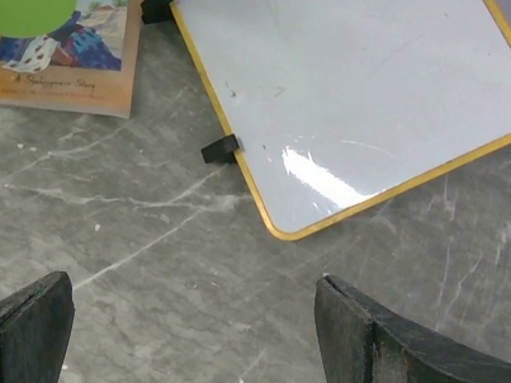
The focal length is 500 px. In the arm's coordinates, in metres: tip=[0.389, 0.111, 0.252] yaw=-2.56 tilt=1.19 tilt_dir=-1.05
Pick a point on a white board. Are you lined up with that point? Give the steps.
White board: pixel (359, 65)
Where the gripper would land, going straight down: (159, 340)
Offset right in the picture ≈ 0.138 m
Offset up in the picture ≈ 0.197 m
Picture right, in the arm's axes = (cos(yaw), sin(yaw)) = (cos(-2.56), sin(-2.56)) = (-0.836, -0.549)
Picture up, in the arm's axes = (-sin(yaw), cos(yaw)) = (0.549, -0.836)
Move = offset right · picture right + offset up · picture up = 0.138 · (-0.836, -0.549) + 0.197 · (0.549, -0.836) = (-0.007, -0.240) m
Goal = tip + move = (0.389, 0.111) + (-0.007, -0.240) = (0.382, -0.129) m
Distance to move = √((-0.007)² + (-0.240)²) = 0.240 m
Lined up (within 0.02 m)? 0.240 ≥ 0.02, so no
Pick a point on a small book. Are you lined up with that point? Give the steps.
Small book: pixel (77, 67)
Where the gripper would land, going straight down: (159, 340)
Offset right in the picture ≈ -0.078 m
Offset up in the picture ≈ 0.225 m
Picture right, in the arm's axes = (cos(yaw), sin(yaw)) = (cos(-2.56), sin(-2.56)) = (-0.836, -0.549)
Picture up, in the arm's axes = (-sin(yaw), cos(yaw)) = (0.549, -0.836)
Move = offset right · picture right + offset up · picture up = -0.078 · (-0.836, -0.549) + 0.225 · (0.549, -0.836) = (0.189, -0.145) m
Goal = tip + move = (0.389, 0.111) + (0.189, -0.145) = (0.578, -0.034) m
Distance to move = √(0.189² + (-0.145)²) = 0.238 m
Lined up (within 0.02 m)? 0.238 ≥ 0.02, so no
